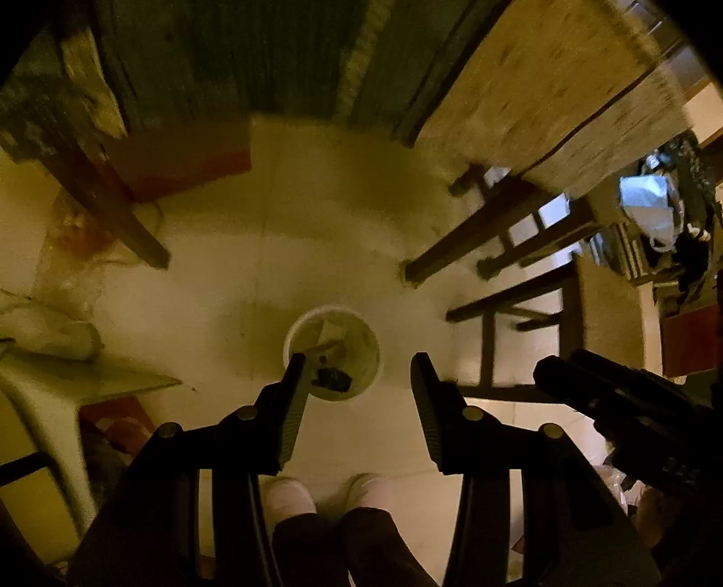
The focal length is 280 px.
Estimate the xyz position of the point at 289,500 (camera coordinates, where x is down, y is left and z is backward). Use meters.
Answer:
(0.466, 0.159, -0.474)

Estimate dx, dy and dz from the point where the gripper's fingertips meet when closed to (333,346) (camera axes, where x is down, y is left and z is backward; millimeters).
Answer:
(81, 58, -451)

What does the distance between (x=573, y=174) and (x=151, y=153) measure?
31.33 inches

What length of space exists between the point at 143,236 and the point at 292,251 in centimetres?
37.1

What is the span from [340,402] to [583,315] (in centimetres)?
42.4

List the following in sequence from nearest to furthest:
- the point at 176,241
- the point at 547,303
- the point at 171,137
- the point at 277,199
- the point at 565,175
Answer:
the point at 565,175, the point at 171,137, the point at 176,241, the point at 277,199, the point at 547,303

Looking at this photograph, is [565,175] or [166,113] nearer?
[166,113]

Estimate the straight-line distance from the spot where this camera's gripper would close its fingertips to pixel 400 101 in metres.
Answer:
0.184

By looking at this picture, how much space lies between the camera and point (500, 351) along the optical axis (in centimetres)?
77.8

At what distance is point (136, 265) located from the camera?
0.551 metres

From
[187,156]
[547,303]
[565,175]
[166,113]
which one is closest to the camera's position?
[166,113]

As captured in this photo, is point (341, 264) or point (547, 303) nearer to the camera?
point (341, 264)

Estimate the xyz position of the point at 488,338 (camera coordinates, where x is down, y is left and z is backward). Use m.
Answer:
(0.103, -0.280, -0.562)

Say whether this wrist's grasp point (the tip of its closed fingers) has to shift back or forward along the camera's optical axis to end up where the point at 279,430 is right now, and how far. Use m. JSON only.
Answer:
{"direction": "back", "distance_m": 0.058}

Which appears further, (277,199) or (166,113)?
(277,199)

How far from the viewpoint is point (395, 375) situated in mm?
671

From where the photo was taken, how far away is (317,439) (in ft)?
1.910

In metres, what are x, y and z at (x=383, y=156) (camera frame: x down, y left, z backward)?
(-0.453, -0.075, -0.848)

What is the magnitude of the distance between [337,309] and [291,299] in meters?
0.192

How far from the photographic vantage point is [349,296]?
0.692m

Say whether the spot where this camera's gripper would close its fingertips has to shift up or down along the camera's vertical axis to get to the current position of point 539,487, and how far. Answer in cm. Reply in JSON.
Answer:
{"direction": "down", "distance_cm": 1.8}

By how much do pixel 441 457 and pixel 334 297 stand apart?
62.2cm

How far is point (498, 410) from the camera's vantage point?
752 millimetres

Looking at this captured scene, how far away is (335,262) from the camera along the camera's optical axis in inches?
27.72

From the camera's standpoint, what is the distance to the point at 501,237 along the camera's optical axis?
715mm

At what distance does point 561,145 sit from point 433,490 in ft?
2.694

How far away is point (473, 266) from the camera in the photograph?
2.703 ft
